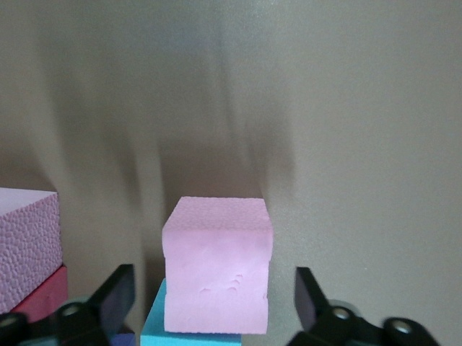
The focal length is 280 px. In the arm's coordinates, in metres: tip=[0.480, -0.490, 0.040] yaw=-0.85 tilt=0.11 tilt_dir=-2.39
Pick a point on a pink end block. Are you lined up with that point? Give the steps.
Pink end block: at (216, 274)
Spot straight below the gripper: (215, 281)
Gap right in the image ≈ 0.003 m
Gap up in the image ≈ 0.015 m
Image right, in the arm's axes = (cos(yaw), sin(yaw)) = (cos(-0.85), sin(-0.85)) = (0.660, -0.751)
Image up, in the arm's axes = (-sin(yaw), cos(yaw)) = (0.751, 0.660)
Move = gap right × image right + gap up × image up = 0.003 × (0.660, -0.751) + 0.015 × (0.751, 0.660) = (0.013, 0.008) m
Goal = tip + move = (0.480, -0.490) + (0.013, 0.008) = (0.493, -0.482) m
Length of the move = √(0.013² + 0.008²) = 0.015 m
Lined up (within 0.02 m)? 0.015 < 0.02, so yes
